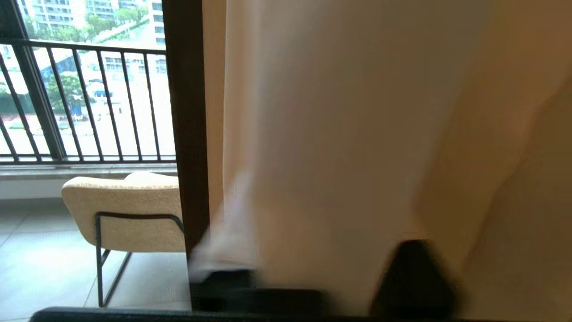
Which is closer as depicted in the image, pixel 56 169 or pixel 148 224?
pixel 148 224

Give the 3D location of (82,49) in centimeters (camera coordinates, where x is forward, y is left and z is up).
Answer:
(157.8, 112.7, 63.0)

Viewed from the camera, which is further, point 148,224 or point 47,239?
point 47,239

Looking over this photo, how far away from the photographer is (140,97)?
5.861 feet

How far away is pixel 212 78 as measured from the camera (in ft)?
0.809

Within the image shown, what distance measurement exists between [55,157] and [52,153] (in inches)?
1.29

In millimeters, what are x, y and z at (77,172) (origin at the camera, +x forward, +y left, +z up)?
(1838, 1348, -65)

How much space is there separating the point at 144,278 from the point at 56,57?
1.315 metres

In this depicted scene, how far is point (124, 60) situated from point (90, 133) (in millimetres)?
556

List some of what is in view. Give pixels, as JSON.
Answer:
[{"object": "curtain fabric", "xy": [339, 133]}]

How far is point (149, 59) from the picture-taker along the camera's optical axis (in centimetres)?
167.7

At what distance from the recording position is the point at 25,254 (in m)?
1.572

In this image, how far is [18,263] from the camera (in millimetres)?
1522

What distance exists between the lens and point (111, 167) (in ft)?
6.339

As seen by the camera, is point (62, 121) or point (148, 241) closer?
point (148, 241)

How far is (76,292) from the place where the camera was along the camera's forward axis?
142.9 cm

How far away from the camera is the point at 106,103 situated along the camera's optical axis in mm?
1759
